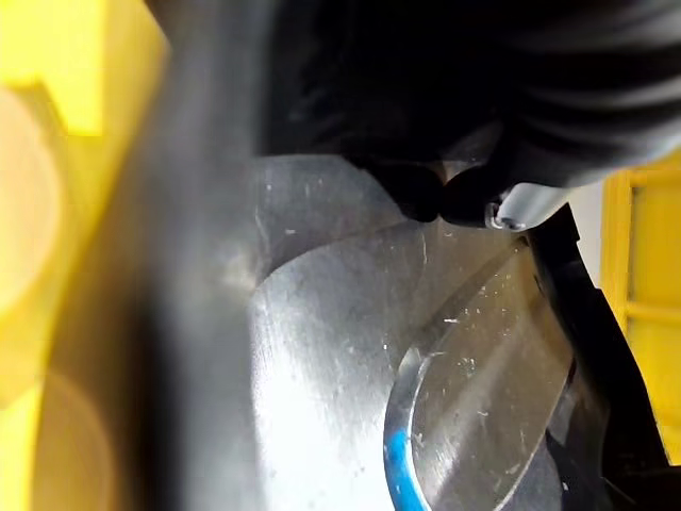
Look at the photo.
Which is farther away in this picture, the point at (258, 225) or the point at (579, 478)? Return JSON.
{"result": "point at (579, 478)"}
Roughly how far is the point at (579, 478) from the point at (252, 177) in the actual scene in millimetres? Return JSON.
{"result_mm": 141}
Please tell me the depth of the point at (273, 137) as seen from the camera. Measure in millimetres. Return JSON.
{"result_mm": 73}
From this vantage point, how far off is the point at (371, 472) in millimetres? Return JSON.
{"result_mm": 69}
